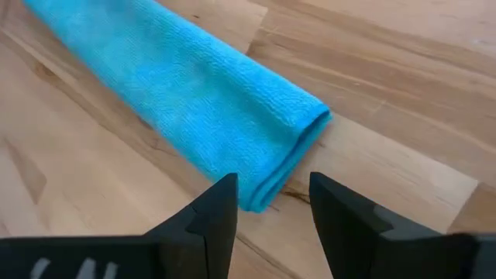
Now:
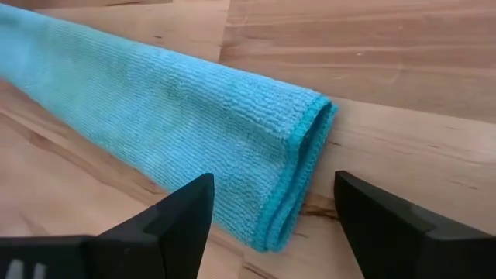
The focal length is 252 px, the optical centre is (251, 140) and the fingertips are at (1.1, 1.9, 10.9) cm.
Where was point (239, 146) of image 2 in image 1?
[249, 124]
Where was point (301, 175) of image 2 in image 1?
[291, 159]
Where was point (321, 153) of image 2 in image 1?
[309, 149]
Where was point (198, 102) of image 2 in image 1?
[223, 81]
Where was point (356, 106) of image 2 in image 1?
[345, 121]
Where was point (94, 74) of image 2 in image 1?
[129, 30]
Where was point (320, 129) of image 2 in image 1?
[315, 129]
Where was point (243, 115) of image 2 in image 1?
[262, 101]
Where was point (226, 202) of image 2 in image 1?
[225, 164]
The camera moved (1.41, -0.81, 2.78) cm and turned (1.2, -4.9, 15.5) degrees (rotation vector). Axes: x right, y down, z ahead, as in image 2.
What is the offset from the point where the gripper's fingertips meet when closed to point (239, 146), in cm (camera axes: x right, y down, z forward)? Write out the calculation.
Match in image 1: (249, 124)
Lens distortion: small
Without the rotation = (249, 124) rotated by (-1.2, 4.9, -15.5) degrees = (267, 127)
Shift in x = 267 - 239 = 28 px
Pixels from centre = 267 - 251 = 16 px
Depth = (focal length * move right - pixels from centre * move ahead) / shift = (252 * 1.41 - 16 * 2.78) / 28 = (355.32 - 44.48) / 28 = 310.84 / 28 = 11.1 cm
Right of the camera = (x - centre x) * depth / focal length = (239 - 251) * 11.1 / 252 = -0.5 cm
Down from the camera = (y - centre y) * depth / focal length = (146 - 140) * 11.1 / 252 = 0.3 cm
From the fingertips = (right, down, depth) - fingertips = (-0.5, 0.3, 11.1) - (1.1, 1.9, 10.9) = (-1.6, -1.6, 0.2) cm
Between the fingers? maybe
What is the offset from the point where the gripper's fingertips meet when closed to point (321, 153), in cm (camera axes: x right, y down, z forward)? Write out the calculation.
Match in image 1: (309, 149)
Lens distortion: small, but there's too little parallax to triangulate reliably
Depth by eye ~ 11.2 cm
Right of the camera = (x - centre x) * depth / focal length = (321 - 251) * 11.2 / 252 = 3.1 cm
Down from the camera = (y - centre y) * depth / focal length = (153 - 140) * 11.2 / 252 = 0.6 cm
From the fingertips = (right, down, depth) - fingertips = (3.1, 0.6, 11.2) - (1.1, 1.9, 10.9) = (2.0, -1.3, 0.3) cm
Between the fingers? maybe
